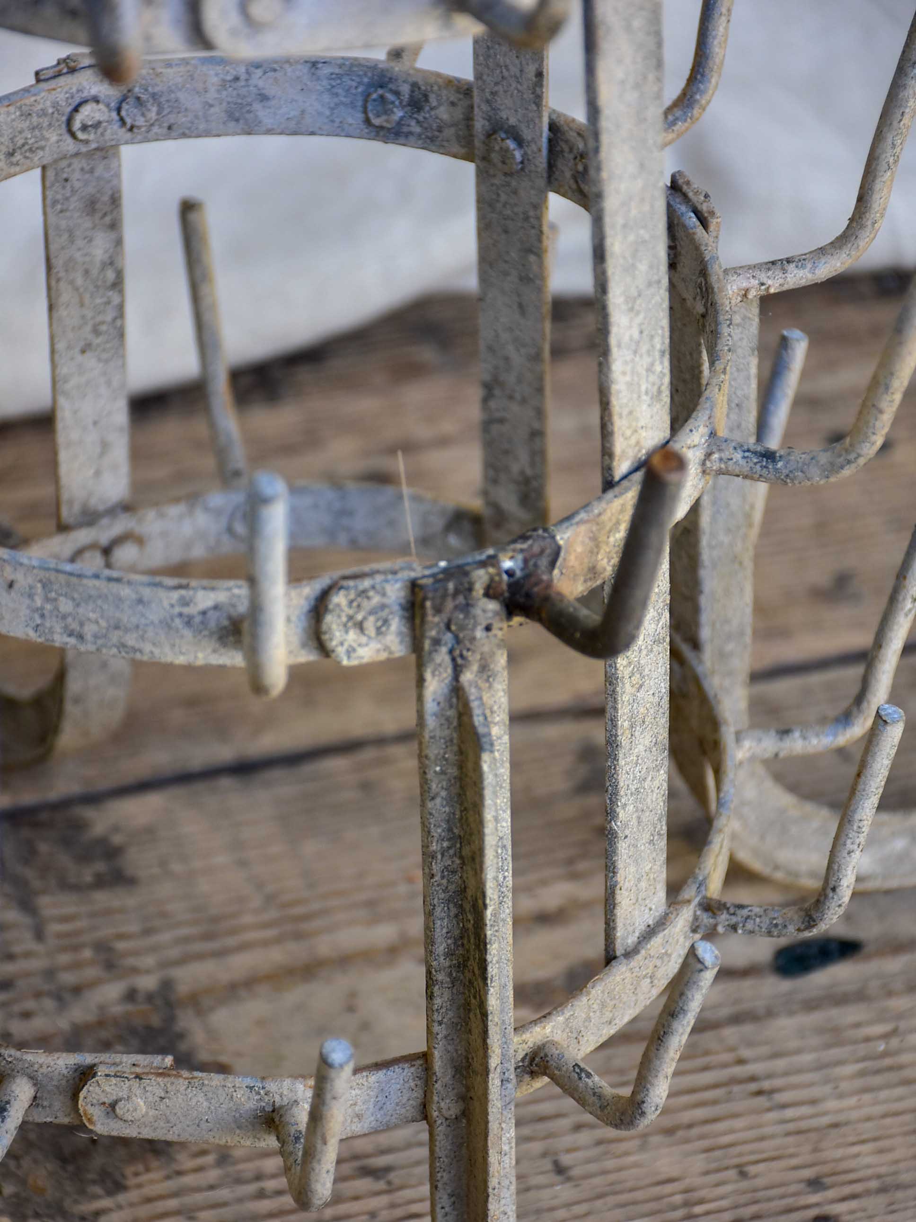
### What's the 3D distance the spot at pixel column 190, row 626 to the bent wire hook at column 838, row 855? Reply in plain English.
Straight-line distance, the spot at pixel column 190, row 626 to the bent wire hook at column 838, row 855: 9.0 inches.

### Pick the nearer of the bent wire hook at column 838, row 855 and the spot at pixel column 251, row 998. Reply in plain English.
Of the two, the bent wire hook at column 838, row 855 and the spot at pixel column 251, row 998, the one nearest the camera is the bent wire hook at column 838, row 855.

### What distance is the spot at pixel column 190, row 626 from the camera at? Reply in plain English.
The picture puts the spot at pixel column 190, row 626 at a depth of 26.2 inches.

### Guess how far the spot at pixel column 112, row 420 is from the lens. Reply in plain English.
The distance between the camera and the spot at pixel column 112, row 420 comes out to 37.5 inches.

### What's the distance from my viewpoint to the spot at pixel column 330, row 993? Reply in plain English.
In camera coordinates, the spot at pixel column 330, row 993 has a depth of 36.3 inches.

